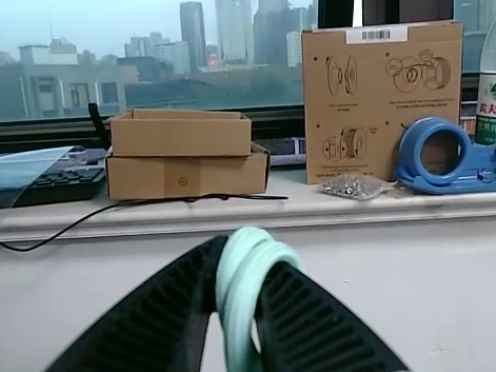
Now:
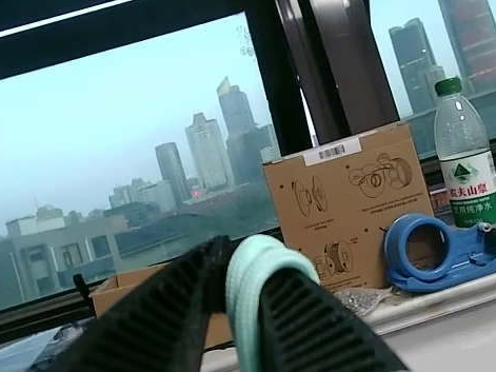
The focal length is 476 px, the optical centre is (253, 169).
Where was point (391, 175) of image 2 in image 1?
[428, 73]
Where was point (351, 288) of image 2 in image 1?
[357, 174]
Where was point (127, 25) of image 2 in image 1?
out of view
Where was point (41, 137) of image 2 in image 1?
out of view
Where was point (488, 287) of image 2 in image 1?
[491, 201]
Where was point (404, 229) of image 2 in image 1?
[425, 130]
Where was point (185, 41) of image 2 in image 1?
out of view
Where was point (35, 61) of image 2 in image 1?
out of view
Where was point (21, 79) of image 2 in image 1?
out of view
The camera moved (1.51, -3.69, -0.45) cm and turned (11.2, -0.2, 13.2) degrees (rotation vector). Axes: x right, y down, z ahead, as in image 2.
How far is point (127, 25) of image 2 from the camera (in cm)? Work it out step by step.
Match in image 1: out of view, so can't triangulate
Estimated depth: about 63.1 cm
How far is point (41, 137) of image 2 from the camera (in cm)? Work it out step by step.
Match in image 1: out of view, so can't triangulate
Estimated depth: about 67.1 cm
